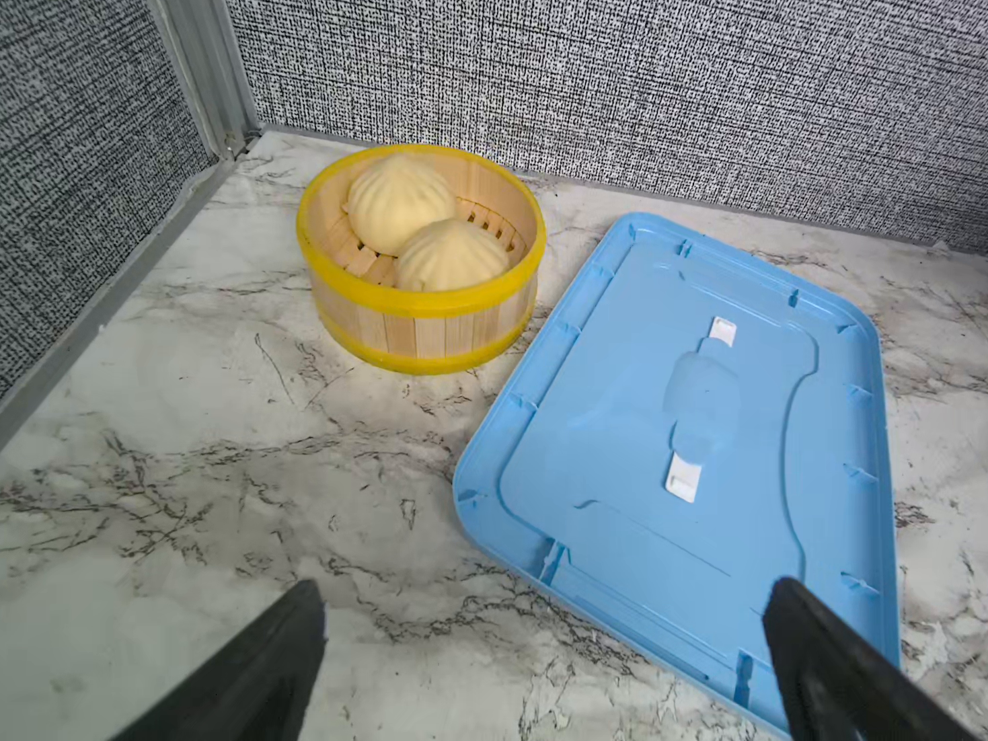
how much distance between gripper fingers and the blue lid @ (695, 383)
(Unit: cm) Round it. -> 26 cm away.
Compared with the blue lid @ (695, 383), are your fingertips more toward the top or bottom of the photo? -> The fingertips are closer to the bottom edge than the blue lid @ (695, 383).
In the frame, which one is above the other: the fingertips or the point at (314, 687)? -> The fingertips appear above the point at (314, 687) in the frame.
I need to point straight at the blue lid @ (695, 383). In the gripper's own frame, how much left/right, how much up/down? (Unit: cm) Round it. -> The gripper should go 11 cm to the right and 8 cm down.
